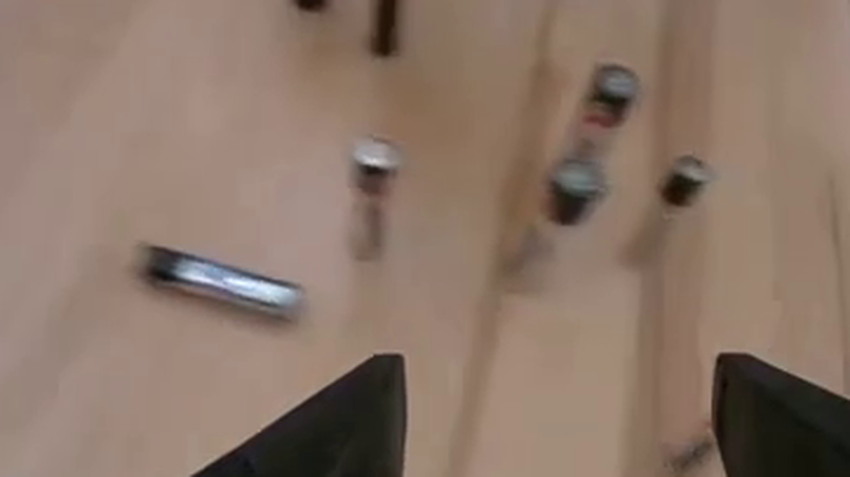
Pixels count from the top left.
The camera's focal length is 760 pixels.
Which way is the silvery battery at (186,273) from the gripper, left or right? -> That's left.
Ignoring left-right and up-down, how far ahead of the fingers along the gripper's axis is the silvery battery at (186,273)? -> About 9.6 centimetres along the axis.
